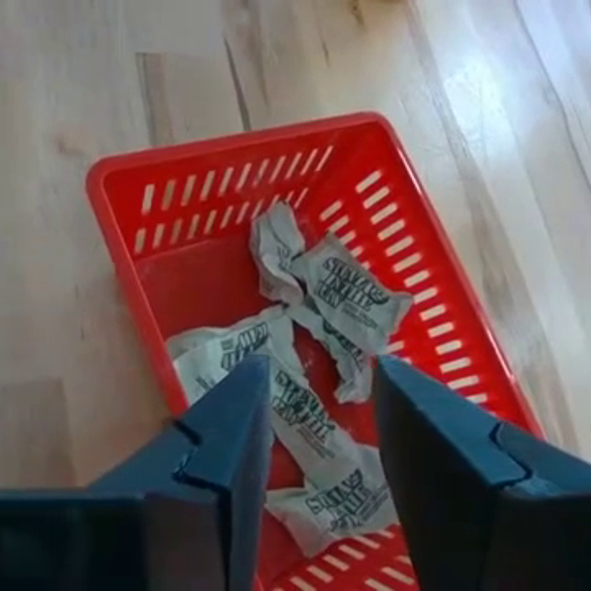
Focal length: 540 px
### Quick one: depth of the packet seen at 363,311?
0.206 m

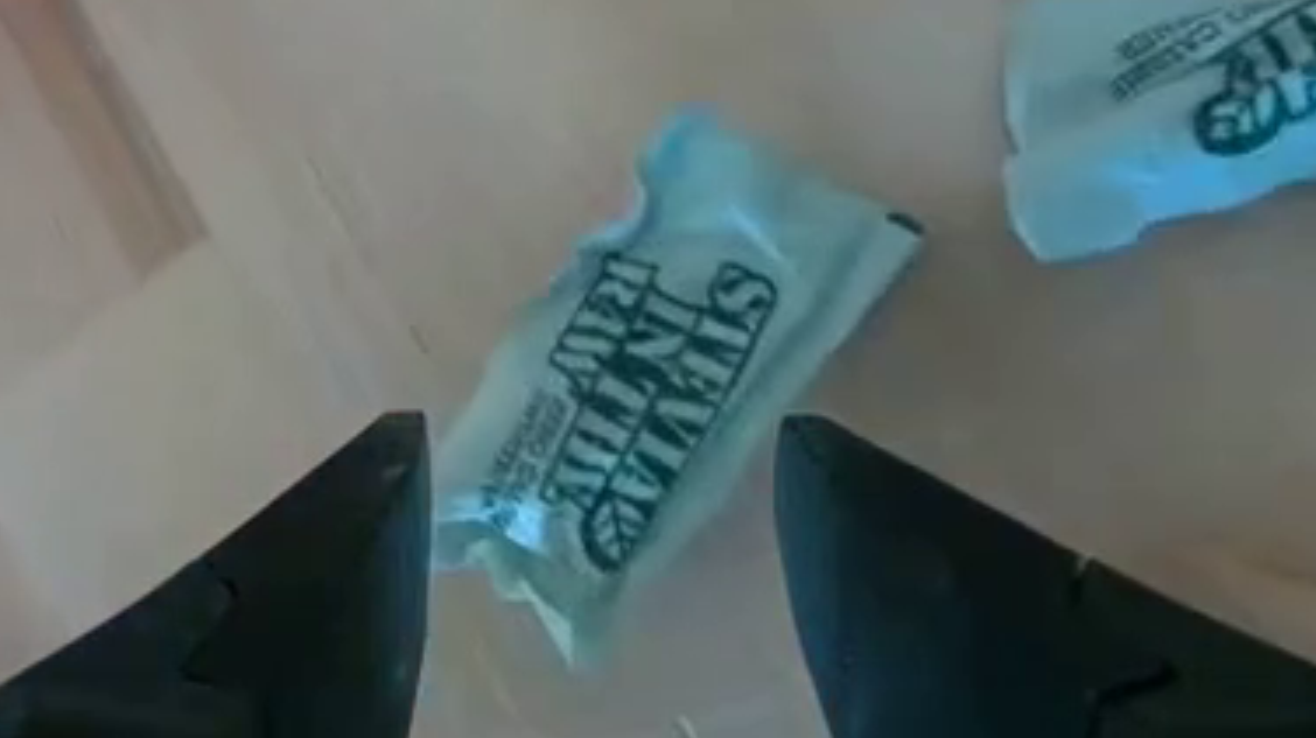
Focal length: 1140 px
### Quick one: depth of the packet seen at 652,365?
0.112 m

